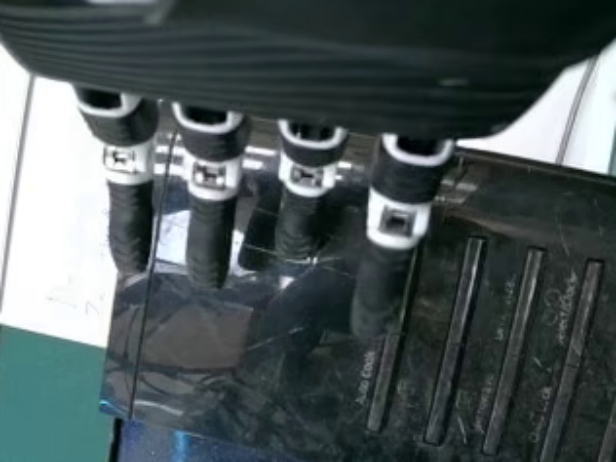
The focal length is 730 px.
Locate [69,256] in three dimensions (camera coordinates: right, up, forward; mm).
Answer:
(-242, -24, 716)

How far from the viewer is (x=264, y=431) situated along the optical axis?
226 millimetres

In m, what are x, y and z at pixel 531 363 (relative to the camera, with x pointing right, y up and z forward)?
(0.068, -0.039, 0.213)

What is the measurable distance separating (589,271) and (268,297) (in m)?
0.099

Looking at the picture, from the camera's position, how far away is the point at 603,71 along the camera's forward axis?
654 mm

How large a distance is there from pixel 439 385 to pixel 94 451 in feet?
1.998

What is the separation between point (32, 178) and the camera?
2.335ft

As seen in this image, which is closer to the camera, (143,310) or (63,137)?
(143,310)

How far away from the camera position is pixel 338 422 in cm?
22.1

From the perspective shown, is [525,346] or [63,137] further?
[63,137]

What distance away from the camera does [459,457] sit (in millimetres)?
214

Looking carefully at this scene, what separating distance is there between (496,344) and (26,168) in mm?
613

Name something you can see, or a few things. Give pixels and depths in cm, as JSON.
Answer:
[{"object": "control panel", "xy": [517, 344], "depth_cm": 21.3}]

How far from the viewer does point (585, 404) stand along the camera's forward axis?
0.211 m

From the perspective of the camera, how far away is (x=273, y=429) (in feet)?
0.738

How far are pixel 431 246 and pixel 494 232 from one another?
0.019 meters

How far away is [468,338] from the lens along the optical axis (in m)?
0.214
